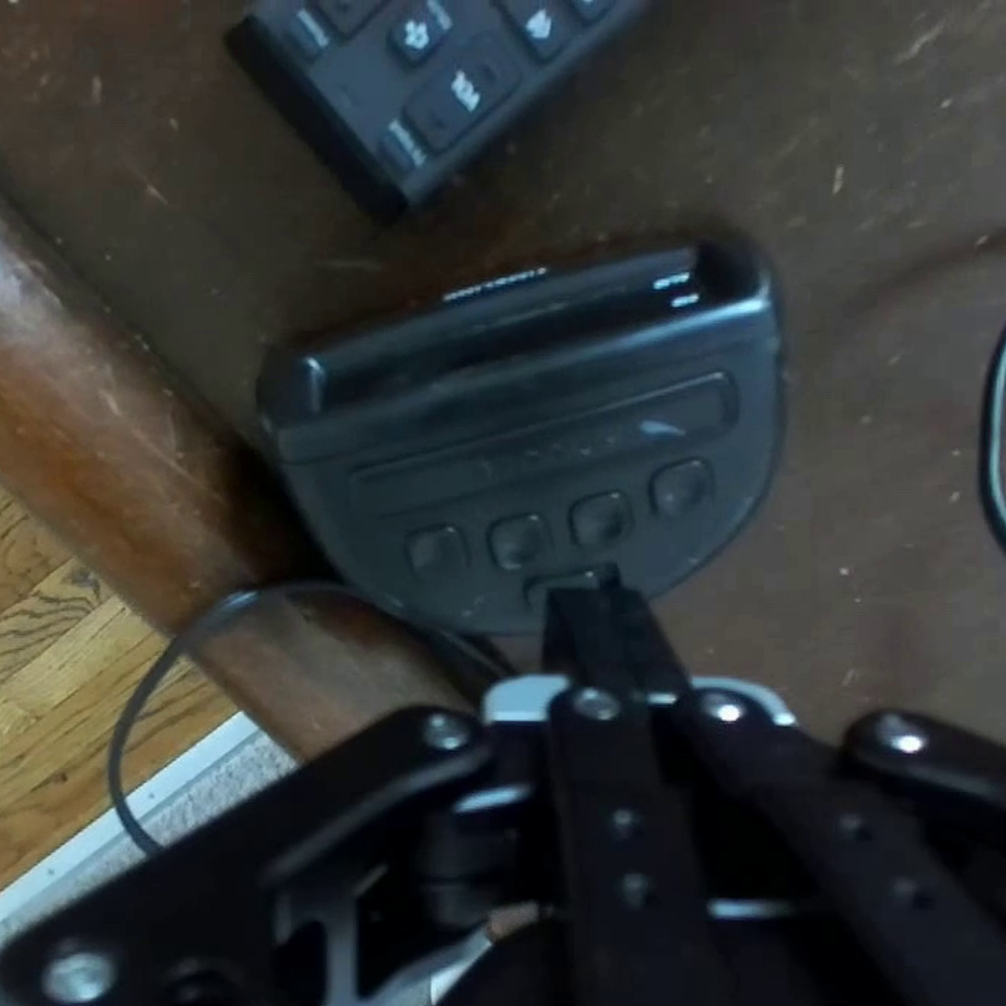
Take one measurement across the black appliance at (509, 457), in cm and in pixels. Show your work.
True size ≈ 8.8 cm
Opposite edges: (304, 520), (782, 374)
Size in pixels = √((782 − 304)² + (520 − 374)²) = 500 px
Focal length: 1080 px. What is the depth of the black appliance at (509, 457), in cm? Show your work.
Distance from the camera = focal length × true size ÷ size in pixels = 1080 × 8.8 ÷ 500 = 19.0 cm
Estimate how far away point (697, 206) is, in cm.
21.3
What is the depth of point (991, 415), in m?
0.191
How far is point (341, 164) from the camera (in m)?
0.202
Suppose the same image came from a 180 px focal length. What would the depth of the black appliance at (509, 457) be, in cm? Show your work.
Distance from the camera = focal length × true size ÷ size in pixels = 180 × 8.8 ÷ 500 = 3.2 cm
